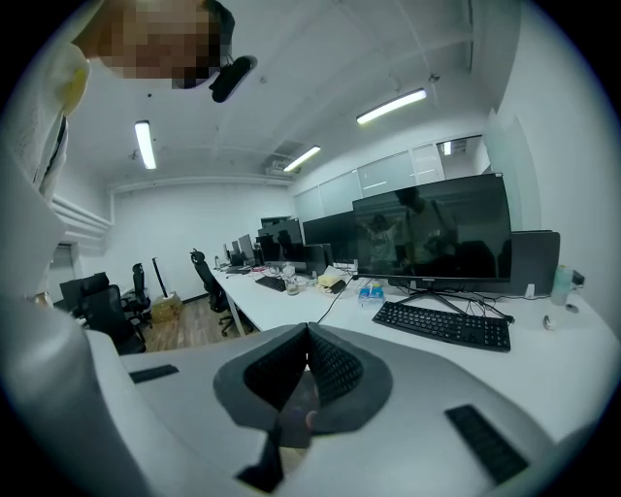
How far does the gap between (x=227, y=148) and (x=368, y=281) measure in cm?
334.4

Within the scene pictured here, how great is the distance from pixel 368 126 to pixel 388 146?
2.205 feet

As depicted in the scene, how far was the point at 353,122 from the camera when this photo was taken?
2.630 m

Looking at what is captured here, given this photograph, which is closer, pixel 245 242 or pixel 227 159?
pixel 245 242

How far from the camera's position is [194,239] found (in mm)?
2939

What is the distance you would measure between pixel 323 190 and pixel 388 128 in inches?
84.10

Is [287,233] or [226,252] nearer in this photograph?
[287,233]

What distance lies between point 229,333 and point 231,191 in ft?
11.285

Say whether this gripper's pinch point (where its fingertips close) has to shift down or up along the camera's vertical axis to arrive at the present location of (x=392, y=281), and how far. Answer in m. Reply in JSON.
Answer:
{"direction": "down", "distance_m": 0.106}

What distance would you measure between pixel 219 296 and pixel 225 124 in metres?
2.844

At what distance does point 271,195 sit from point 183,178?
8.112 feet

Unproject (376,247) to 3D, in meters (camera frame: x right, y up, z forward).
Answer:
(0.289, 0.015, 0.598)

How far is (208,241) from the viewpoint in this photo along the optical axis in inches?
124.32

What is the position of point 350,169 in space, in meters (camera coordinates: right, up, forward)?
(0.948, 1.881, 3.072)

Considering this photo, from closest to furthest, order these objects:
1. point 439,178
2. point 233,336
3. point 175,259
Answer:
point 233,336 → point 439,178 → point 175,259

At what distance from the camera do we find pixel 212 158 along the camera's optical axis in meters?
2.827

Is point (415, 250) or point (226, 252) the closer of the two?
point (415, 250)

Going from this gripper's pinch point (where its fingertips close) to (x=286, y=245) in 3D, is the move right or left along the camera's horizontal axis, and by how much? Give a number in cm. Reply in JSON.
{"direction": "left", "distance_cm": 16.8}

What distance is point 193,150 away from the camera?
2.381m

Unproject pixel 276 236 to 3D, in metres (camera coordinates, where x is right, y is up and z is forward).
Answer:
(-0.275, 0.115, 1.168)

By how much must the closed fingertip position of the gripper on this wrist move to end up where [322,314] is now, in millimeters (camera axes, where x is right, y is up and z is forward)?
(62, -219, 490)

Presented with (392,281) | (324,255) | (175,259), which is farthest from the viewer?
(175,259)

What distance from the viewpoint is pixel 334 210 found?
144.54 inches

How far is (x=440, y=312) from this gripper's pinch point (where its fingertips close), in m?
0.533

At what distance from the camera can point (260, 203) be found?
4117 mm

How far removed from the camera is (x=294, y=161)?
122.02 inches

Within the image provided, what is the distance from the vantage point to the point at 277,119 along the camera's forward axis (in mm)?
2439
